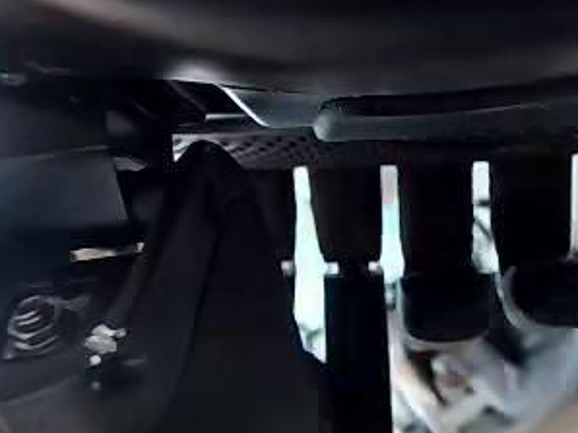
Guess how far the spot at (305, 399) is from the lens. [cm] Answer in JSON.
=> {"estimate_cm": 7.5}
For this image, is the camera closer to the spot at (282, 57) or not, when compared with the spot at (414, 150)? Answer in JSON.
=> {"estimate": true}
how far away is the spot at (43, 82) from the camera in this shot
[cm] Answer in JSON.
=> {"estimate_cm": 5.7}
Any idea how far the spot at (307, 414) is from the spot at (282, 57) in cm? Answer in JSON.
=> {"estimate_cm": 4.6}
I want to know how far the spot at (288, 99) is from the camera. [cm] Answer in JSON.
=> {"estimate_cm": 6.4}
